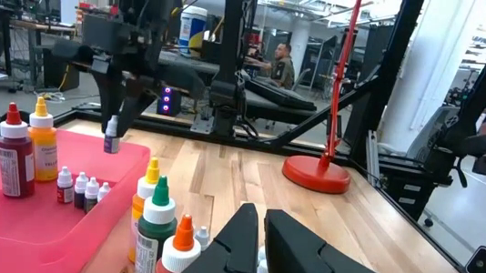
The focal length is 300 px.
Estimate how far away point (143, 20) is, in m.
0.335
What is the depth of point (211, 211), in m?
0.462
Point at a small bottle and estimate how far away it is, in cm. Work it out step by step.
Position in the image: (15, 142)
Edges: (10, 103), (20, 196)
Size in the image = √((20 - 10)² + (196 - 103)²) = 94 px
Real size ≈ 12.3 cm
Depth = focal length × real size / size in the image = 300 × 12.3 / 94 = 39.3 cm
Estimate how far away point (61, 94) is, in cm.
344.8
